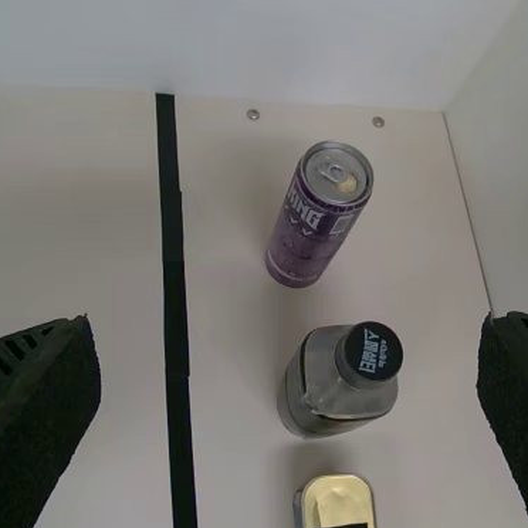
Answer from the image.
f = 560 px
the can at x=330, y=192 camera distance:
15.5 in
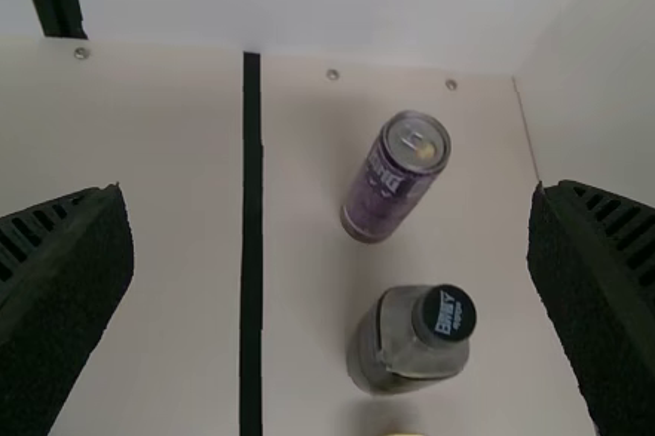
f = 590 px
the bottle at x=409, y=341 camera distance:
15.4 in
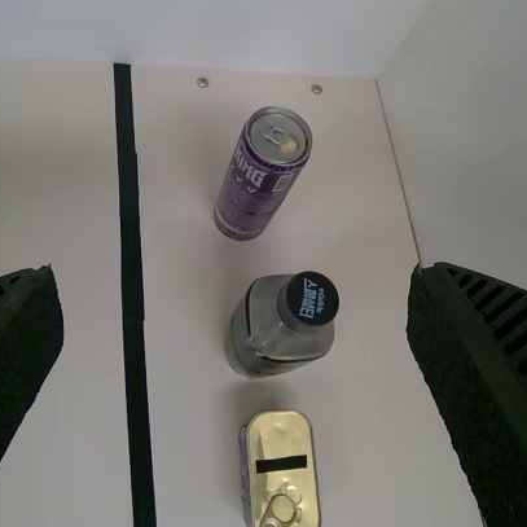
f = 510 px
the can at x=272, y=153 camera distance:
15.5 in
